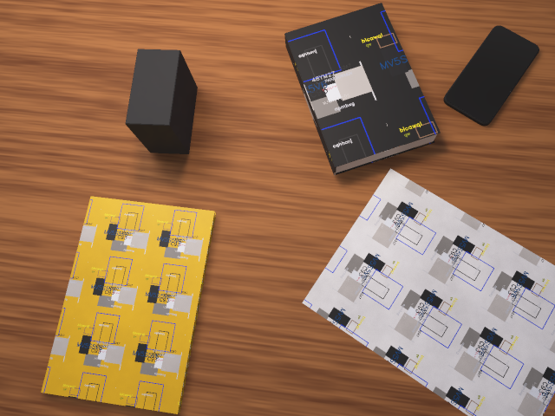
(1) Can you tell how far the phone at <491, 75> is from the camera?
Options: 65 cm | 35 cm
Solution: 65 cm
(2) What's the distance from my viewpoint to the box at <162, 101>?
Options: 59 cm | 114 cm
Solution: 59 cm
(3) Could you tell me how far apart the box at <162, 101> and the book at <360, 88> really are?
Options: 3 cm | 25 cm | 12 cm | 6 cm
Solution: 25 cm
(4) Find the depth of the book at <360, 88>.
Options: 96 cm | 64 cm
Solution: 64 cm
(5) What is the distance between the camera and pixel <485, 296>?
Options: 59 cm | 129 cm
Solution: 59 cm
